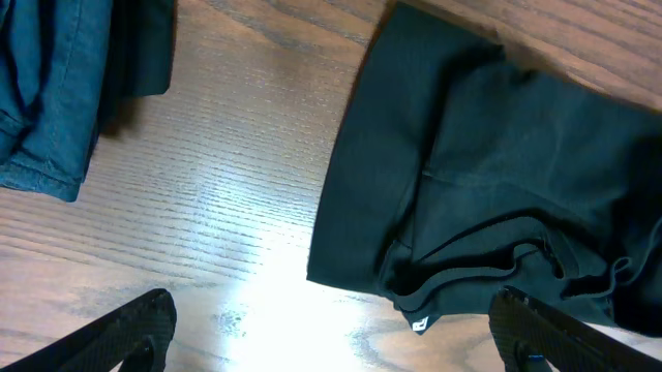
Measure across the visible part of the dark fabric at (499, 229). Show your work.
True size ≈ 19.4 cm
Edges: (463, 313), (564, 82)
Size in the image = √((564 − 463)² + (313 − 82)²) = 252 px
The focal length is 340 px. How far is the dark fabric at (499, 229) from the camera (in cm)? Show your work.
Distance from the camera = focal length × true size ÷ size in the image = 340 × 19.4 ÷ 252 = 26.2 cm
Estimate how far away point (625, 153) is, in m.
0.264
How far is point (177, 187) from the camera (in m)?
0.239
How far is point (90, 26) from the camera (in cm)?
14.9
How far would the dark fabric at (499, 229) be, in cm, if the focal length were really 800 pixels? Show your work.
Distance from the camera = focal length × true size ÷ size in the image = 800 × 19.4 ÷ 252 = 61.6 cm
